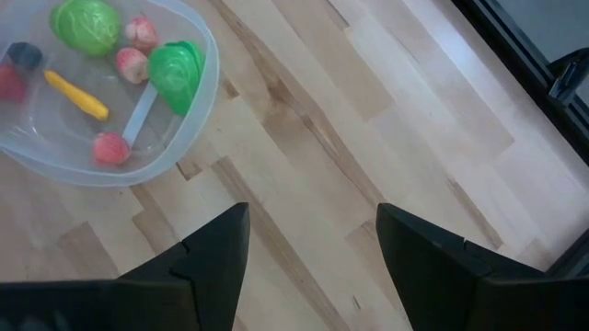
[INFO] the green toy at (177,60) alignment move from the gripper axis: 4.2 inches to the left, then 2.0 inches up
[INFO] the green toy at (177,60) offset from the gripper tips along pointing direction: 6.7 inches
